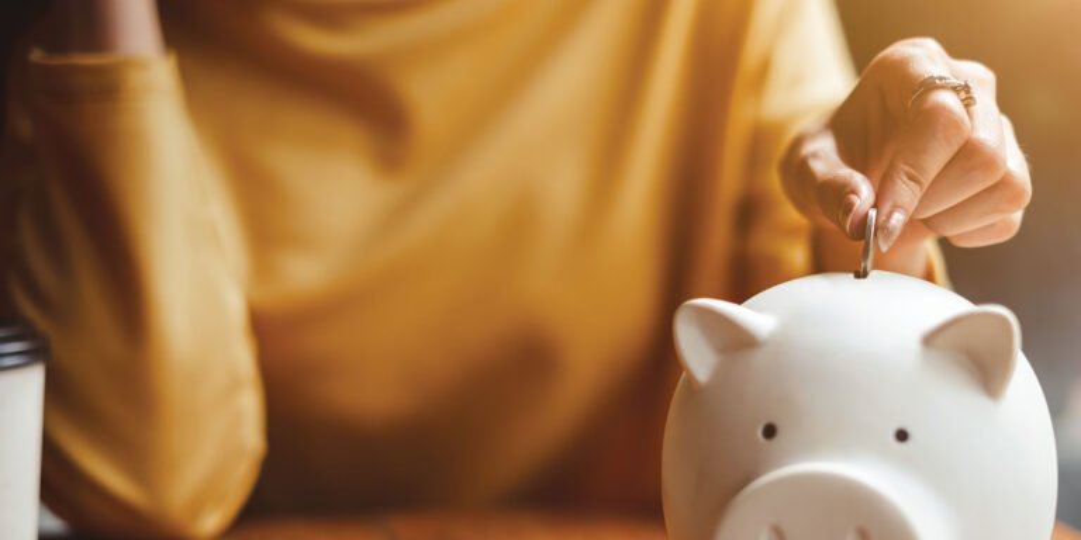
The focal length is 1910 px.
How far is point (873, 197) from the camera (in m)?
0.660
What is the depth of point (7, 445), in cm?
73.5
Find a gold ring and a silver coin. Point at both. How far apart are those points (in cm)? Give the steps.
Gold ring: pixel (943, 85), depth ≈ 68.1 cm
Silver coin: pixel (867, 245), depth ≈ 63.7 cm
Difference in the image plane ≈ 6.7 cm
Depth difference = 68.1 − 63.7 = 4.4 cm
Straight-line distance = √(difference in the image plane² + depth difference²) = √(6.7² + 4.4²) = 8.0 cm
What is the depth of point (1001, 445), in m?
0.595
